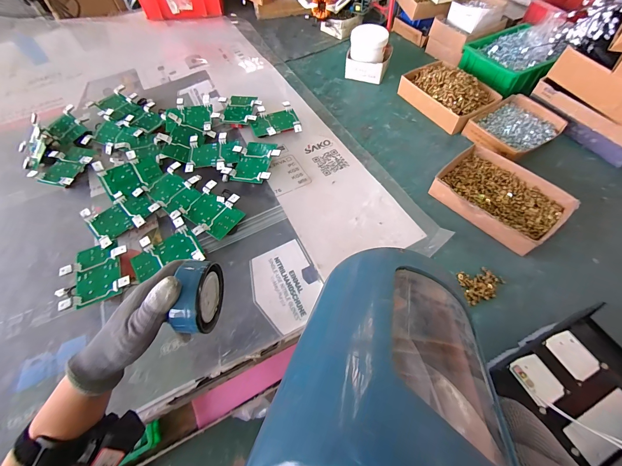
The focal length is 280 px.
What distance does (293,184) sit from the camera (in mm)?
604

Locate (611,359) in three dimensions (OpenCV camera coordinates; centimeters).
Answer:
(39.2, 16.4, 36.3)

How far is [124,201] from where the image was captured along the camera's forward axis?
1.846ft

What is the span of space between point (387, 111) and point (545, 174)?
1.241 ft

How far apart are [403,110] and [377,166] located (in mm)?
214

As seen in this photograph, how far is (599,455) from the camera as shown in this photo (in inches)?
12.39

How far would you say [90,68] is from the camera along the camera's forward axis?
863mm

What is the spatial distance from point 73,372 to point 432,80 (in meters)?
0.849

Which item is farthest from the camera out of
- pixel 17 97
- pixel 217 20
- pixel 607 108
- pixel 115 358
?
pixel 217 20

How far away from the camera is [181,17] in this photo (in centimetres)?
106.0

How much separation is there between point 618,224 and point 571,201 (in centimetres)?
10.9

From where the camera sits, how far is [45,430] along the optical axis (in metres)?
0.257

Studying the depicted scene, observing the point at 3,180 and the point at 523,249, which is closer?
the point at 523,249

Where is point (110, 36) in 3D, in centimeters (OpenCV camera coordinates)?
(-71.1, -69.8, 99.0)

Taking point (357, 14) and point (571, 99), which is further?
point (357, 14)

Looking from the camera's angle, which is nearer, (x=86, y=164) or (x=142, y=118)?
(x=86, y=164)

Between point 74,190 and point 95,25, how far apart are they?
0.845 metres

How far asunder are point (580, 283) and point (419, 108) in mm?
497

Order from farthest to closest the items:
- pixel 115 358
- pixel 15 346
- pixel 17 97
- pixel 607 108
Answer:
pixel 17 97 > pixel 607 108 > pixel 15 346 > pixel 115 358

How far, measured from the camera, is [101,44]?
0.946m

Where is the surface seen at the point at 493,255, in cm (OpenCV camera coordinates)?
(33.0, 4.1, 50.4)

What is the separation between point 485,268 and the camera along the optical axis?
0.489 metres

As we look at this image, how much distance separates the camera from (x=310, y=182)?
0.608 meters
